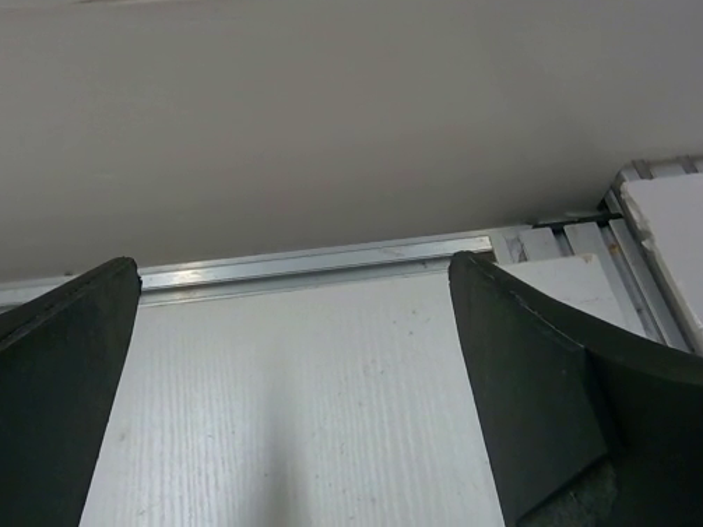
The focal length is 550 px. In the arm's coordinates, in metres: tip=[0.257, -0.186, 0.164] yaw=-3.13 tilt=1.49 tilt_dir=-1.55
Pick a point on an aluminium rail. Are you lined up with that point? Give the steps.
Aluminium rail: at (310, 264)
Spot straight below the gripper: (316, 407)
Offset right in the picture ≈ -0.003 m
Offset up in the picture ≈ 0.087 m
Picture right, in the arm's axes = (cos(yaw), sin(yaw)) = (cos(-3.13), sin(-3.13)) = (-1.000, -0.012)
Picture up, in the arm's axes = (-sin(yaw), cos(yaw)) = (0.012, -1.000)
Move = offset right · picture right + offset up · picture up = -0.003 · (-1.000, -0.012) + 0.087 · (0.012, -1.000) = (0.004, -0.087) m
Target = tip + move = (0.257, -0.186) + (0.004, -0.087) = (0.261, -0.273) m
Distance to move = √(0.004² + (-0.087)²) = 0.087 m
Lined up (within 0.02 m)? 0.087 ≥ 0.02, so no
